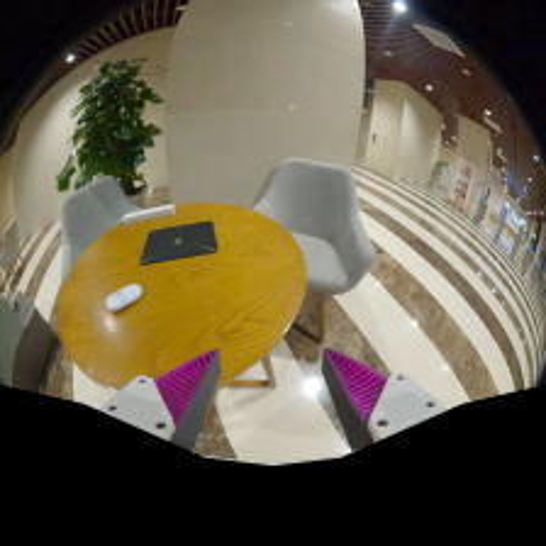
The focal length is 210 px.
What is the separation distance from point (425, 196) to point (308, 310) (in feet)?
21.425

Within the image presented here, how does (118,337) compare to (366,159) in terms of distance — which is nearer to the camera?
(118,337)

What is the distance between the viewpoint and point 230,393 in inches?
40.15

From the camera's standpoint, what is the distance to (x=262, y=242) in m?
0.660

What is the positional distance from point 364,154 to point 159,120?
6102 mm

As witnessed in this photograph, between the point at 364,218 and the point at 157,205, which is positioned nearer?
the point at 157,205

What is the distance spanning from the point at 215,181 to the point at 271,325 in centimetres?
111.3

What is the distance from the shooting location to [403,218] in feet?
10.841

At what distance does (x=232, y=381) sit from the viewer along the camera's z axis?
106.7cm

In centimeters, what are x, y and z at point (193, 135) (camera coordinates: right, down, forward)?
(-45.8, -78.9, 97.8)

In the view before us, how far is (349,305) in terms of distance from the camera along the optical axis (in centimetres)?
163.8

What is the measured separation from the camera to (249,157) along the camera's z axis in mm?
1217

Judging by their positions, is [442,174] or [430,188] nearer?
[442,174]

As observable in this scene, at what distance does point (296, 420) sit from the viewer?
0.927m

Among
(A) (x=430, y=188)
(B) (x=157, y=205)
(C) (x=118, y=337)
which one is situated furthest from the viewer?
(A) (x=430, y=188)

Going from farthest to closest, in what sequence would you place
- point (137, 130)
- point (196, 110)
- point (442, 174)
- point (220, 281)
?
point (442, 174)
point (137, 130)
point (196, 110)
point (220, 281)

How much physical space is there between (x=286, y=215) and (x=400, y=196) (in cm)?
466.8

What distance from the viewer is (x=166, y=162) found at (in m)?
1.014

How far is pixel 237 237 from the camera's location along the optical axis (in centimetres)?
67.3

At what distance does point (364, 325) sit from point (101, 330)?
1.606 m

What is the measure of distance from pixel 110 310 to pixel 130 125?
4.979ft

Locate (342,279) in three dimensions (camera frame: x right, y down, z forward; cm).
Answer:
(35.3, 3.5, 105.3)

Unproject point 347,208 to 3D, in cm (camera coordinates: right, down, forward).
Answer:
(45.4, -39.2, 121.7)
